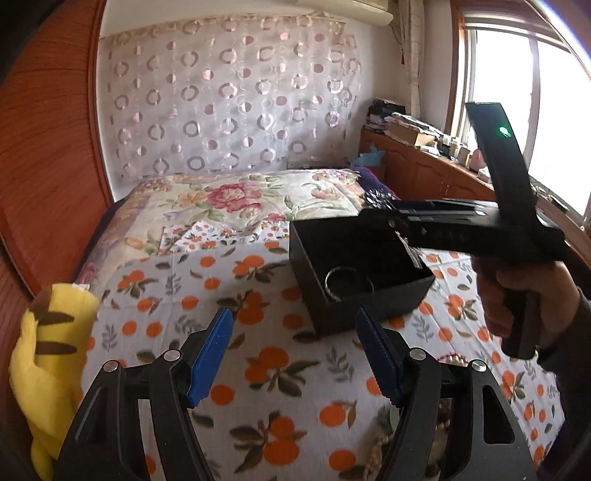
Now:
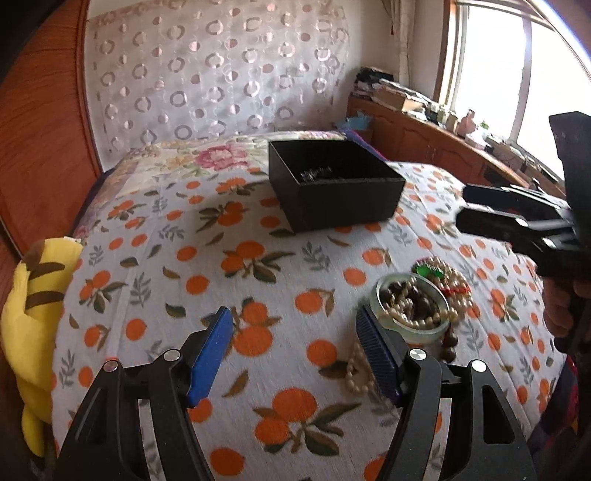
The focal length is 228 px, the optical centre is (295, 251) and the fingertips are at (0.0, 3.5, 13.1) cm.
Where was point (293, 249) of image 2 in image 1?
[317, 357]
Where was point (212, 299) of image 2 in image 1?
[238, 412]
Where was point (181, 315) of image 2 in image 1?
[209, 425]
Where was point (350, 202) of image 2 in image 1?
[378, 308]
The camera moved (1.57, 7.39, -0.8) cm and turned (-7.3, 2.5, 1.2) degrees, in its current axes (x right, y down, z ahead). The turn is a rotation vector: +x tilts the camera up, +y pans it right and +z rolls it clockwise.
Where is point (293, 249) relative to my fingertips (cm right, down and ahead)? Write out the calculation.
Match in image 1: (317, 357)
Lens distortion: too large to triangulate
Estimated depth ≈ 21.3 cm
Right of the camera = (x - centre x) × depth / focal length = (293 - 295) × 21.3 / 228 = -0.2 cm
Down from the camera = (y - centre y) × depth / focal length = (249 - 251) × 21.3 / 228 = -0.2 cm
From the fingertips = (right, down, depth) - fingertips = (-0.2, -0.2, 21.3) - (0.0, 3.5, 13.1) = (-0.2, -3.7, 8.2) cm
Between the fingers? no
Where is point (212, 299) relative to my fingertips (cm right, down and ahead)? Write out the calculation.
Match in image 1: (238, 412)
Lens distortion: too large to triangulate
Estimated depth ≈ 16.9 cm
Right of the camera ≈ -6.6 cm
Down from the camera ≈ 3.8 cm
From the fingertips = (right, down, depth) - fingertips = (-6.6, 3.8, 16.9) - (0.0, 3.5, 13.1) = (-6.6, 0.3, 3.8) cm
Between the fingers? no
